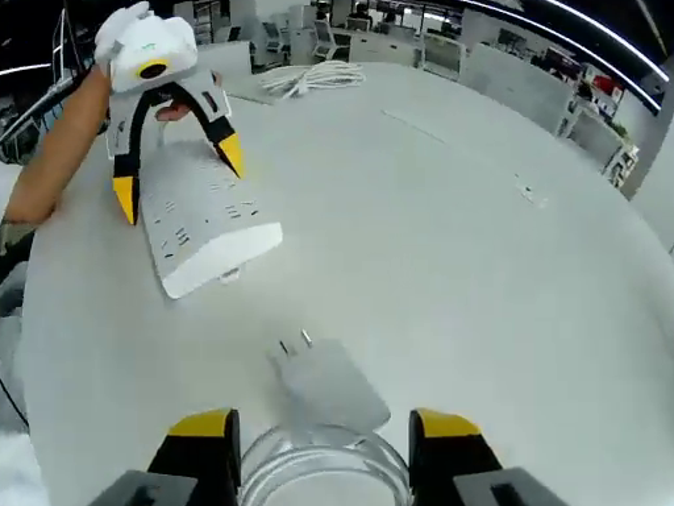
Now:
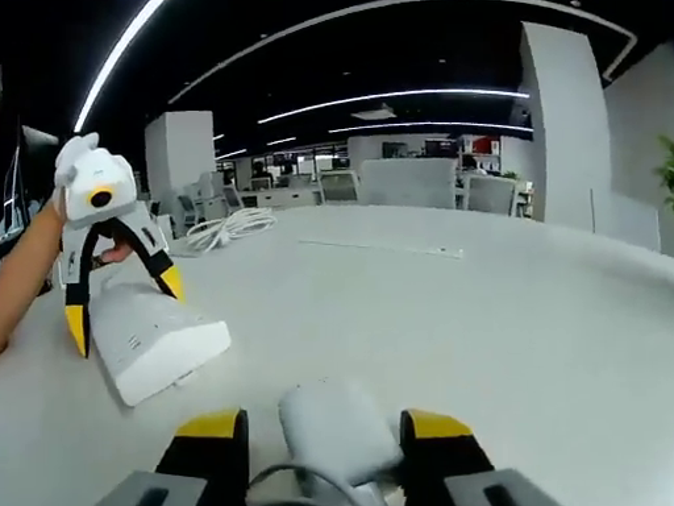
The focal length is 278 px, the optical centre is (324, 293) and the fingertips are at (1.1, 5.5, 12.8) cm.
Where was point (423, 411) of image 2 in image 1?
[433, 411]
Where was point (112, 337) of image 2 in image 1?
[161, 222]
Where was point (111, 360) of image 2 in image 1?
[158, 250]
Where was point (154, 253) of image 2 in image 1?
[214, 119]
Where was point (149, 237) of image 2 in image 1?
[210, 102]
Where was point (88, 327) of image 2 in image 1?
[139, 197]
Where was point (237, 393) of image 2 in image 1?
[279, 300]
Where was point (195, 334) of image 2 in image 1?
[246, 236]
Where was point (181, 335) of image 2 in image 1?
[230, 238]
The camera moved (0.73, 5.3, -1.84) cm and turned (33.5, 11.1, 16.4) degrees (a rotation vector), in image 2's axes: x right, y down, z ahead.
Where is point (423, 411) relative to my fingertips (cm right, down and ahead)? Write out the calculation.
Match in image 1: (433, 411)
Lens distortion: large, but it has little effect on this depth
With the camera's turn undone = (433, 411) rotated by (-33.5, -11.1, -16.4) degrees = (485, 619)
Disparity in y = 619 - 411 = 208 px
Pixels from centre = 619 - 293 = 326 px
Depth = (focal length · move down - pixels from centre · move ahead) / disparity = (278 · 5.3 - 326 · (-1.84)) / 208 = (1473.4 - (-599.84)) / 208 = 2073.24 / 208 = 10.0 cm
Right of the camera ≈ 4.0 cm
Down from the camera ≈ 4.8 cm
Offset = (right, down, depth) - fingertips = (4.0, 4.8, 10.0) - (1.1, 5.5, 12.8) = (2.9, -0.7, -2.8) cm
Between the fingers? maybe
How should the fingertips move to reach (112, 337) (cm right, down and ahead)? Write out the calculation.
Match in image 1: (161, 222)
Lens distortion: too large to triangulate
Estimated depth ≈ 16.5 cm
Right of the camera ≈ -16.2 cm
Down from the camera ≈ 3.4 cm
Offset = (right, down, depth) - fingertips = (-16.2, 3.4, 16.5) - (1.1, 5.5, 12.8) = (-17.3, -2.1, 3.7) cm
Between the fingers? no
